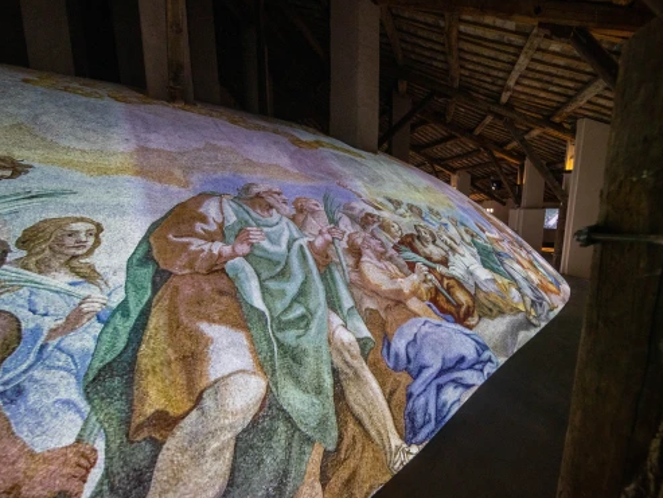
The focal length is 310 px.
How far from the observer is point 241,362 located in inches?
80.2

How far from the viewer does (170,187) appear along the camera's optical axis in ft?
9.64

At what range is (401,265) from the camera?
3.39 m

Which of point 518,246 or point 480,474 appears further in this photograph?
point 518,246

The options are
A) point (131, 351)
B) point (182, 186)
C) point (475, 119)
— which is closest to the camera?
point (131, 351)

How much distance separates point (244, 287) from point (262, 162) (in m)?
1.99

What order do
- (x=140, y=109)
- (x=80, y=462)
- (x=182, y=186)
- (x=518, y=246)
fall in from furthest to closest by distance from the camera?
(x=518, y=246) → (x=140, y=109) → (x=182, y=186) → (x=80, y=462)

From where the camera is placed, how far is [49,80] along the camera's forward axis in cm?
446

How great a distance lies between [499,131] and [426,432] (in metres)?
11.0

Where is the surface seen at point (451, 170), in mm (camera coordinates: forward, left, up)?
(16182, -6480, 4190)

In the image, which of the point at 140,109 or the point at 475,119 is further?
the point at 475,119

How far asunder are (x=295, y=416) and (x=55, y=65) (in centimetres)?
769

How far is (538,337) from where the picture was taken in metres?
4.26

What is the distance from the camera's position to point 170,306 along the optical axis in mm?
2138

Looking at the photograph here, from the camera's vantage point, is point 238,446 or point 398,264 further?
point 398,264

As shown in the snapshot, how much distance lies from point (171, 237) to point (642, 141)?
278 centimetres

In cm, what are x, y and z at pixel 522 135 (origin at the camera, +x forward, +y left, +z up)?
(875, -564, 332)

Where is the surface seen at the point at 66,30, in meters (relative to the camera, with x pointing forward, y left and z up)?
(6.10, 4.87, 4.04)

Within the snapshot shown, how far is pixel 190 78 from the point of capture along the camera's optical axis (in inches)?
203

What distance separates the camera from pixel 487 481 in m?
2.09

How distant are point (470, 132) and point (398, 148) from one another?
3.03 metres

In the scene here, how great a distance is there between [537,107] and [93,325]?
9.48 m

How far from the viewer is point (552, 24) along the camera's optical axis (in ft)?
14.2
